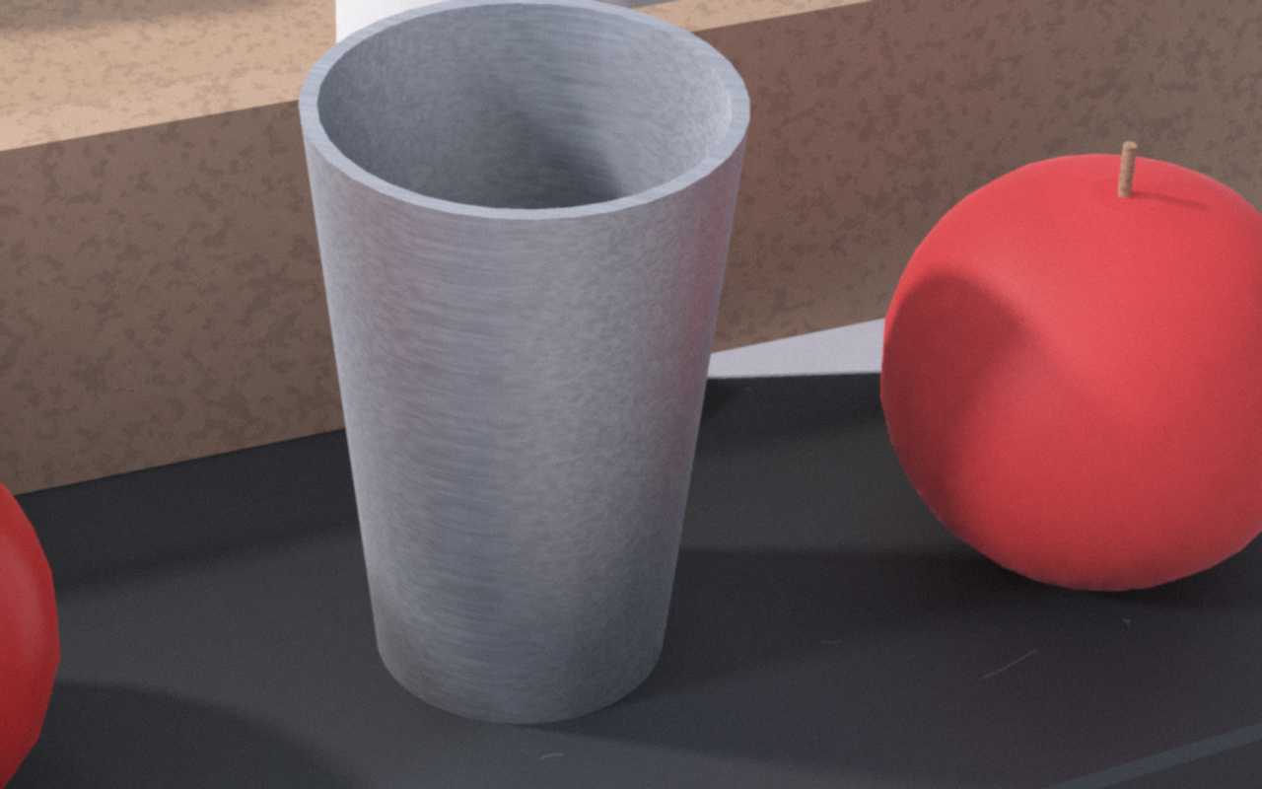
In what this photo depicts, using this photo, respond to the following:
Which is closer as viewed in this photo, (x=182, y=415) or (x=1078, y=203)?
(x=1078, y=203)

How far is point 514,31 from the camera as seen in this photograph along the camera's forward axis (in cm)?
64.2

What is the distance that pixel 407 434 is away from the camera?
616mm

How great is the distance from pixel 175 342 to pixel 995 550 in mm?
159

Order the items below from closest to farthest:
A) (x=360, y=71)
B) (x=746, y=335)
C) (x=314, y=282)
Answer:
(x=360, y=71) → (x=314, y=282) → (x=746, y=335)

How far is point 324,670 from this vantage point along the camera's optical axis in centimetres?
66.3

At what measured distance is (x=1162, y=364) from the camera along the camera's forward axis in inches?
25.20

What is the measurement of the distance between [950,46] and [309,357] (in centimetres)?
14.0

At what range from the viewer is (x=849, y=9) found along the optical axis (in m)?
0.72

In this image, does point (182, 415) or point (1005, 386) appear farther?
point (182, 415)

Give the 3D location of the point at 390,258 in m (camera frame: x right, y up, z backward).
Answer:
(-0.038, 0.022, -0.594)

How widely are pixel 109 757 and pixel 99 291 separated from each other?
94 millimetres

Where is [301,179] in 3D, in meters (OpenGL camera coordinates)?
(-0.061, 0.040, -0.690)

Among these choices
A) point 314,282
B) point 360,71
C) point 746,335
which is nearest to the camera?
point 360,71

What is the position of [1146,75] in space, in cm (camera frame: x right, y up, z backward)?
(10.5, 6.5, -75.4)

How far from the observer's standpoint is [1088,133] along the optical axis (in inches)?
29.77

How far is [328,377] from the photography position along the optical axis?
71.7 cm

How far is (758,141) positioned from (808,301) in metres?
0.04

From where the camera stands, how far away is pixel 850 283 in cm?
75.4

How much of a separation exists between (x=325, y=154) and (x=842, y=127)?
0.538 ft

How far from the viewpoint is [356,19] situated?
754 millimetres

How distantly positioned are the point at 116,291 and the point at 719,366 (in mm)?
128

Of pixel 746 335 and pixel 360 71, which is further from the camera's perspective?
pixel 746 335
